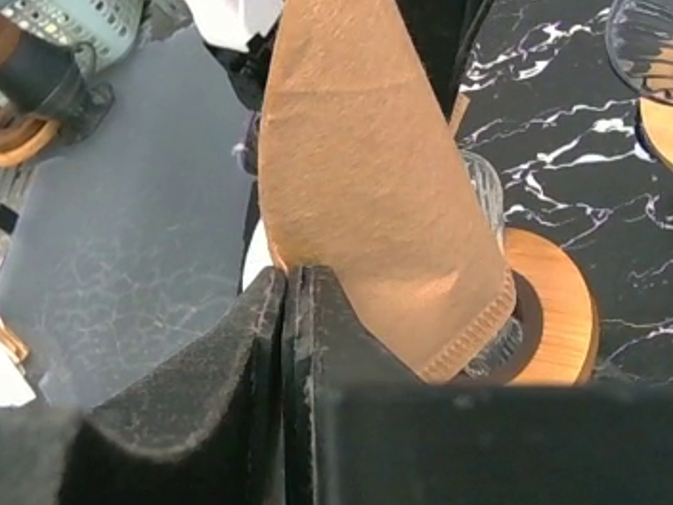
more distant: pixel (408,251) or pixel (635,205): pixel (635,205)
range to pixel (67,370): 71.8 centimetres
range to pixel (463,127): 58.9 centimetres
